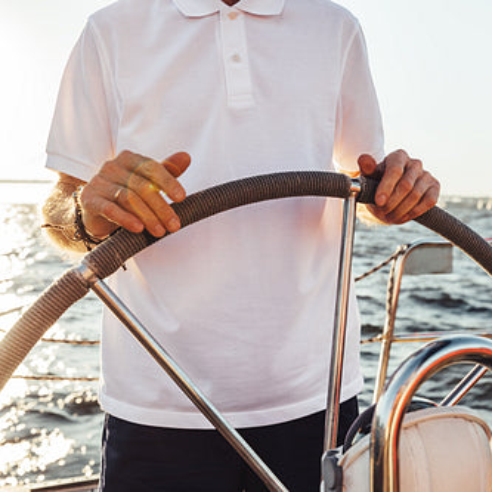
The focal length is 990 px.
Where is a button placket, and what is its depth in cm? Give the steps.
Location: (235, 59)
Opposite edges: (229, 9), (241, 108)
Size in the image = sqrt((241 - 229)^2 + (108 - 9)^2) = 100 px
Physical size ≈ 15.2 cm
Depth = focal length * physical size / size in the image = 990 * 15.2 / 100 = 150.5 cm
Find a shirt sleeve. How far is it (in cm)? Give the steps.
Location: (83, 111)
Opposite edges: (76, 176), (90, 21)
Size in the image = sqrt((90 - 76)^2 + (176 - 21)^2) = 156 px
Physical size ≈ 24.2 cm
Depth = focal length * physical size / size in the image = 990 * 24.2 / 156 = 153.6 cm
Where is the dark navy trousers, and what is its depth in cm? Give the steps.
Location: (213, 457)
Opposite edges: (104, 463), (343, 436)
Size in the image = sqrt((343 - 104)^2 + (463 - 436)^2) = 241 px
Physical size ≈ 36.9 cm
Depth = focal length * physical size / size in the image = 990 * 36.9 / 241 = 151.6 cm
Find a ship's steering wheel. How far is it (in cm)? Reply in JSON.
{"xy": [195, 213], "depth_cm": 123.4}
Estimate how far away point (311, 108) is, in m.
1.56
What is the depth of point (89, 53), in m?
1.53
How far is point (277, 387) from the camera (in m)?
1.51
